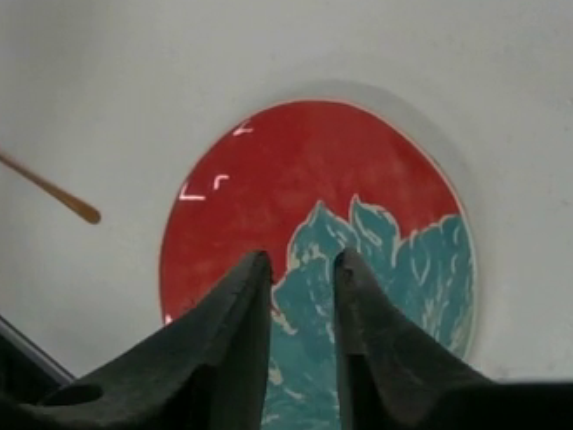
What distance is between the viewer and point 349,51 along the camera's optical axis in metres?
0.413

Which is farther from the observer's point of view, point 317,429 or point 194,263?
point 194,263

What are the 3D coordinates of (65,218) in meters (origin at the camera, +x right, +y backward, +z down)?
(-0.172, -0.548, 0.002)

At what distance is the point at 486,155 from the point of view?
0.364 meters

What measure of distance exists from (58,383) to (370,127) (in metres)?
0.325

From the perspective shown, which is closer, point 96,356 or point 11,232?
point 96,356

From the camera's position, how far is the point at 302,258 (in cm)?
41.5

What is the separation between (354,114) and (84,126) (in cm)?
25.2

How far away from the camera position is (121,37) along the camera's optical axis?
1.723 feet

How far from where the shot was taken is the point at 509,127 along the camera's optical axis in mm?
358

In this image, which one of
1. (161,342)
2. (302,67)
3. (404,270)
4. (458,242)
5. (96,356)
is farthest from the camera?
(96,356)

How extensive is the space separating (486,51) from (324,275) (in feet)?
0.514

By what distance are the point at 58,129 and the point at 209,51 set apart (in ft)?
0.528

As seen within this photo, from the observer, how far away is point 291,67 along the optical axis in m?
0.436

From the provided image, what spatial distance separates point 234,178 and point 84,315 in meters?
0.183

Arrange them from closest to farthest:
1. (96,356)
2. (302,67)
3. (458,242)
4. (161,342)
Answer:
(161,342) → (458,242) → (302,67) → (96,356)

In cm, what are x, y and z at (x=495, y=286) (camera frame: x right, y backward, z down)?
(11.0, -36.0, 3.7)

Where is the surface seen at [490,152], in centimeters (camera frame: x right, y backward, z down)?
(10.9, -36.3, -3.4)

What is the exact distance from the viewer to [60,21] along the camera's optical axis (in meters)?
0.566

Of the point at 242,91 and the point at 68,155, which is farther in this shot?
the point at 68,155

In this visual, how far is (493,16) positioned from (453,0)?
0.086ft

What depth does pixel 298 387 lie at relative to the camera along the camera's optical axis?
411mm

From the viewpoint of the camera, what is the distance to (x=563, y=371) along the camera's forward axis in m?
0.339
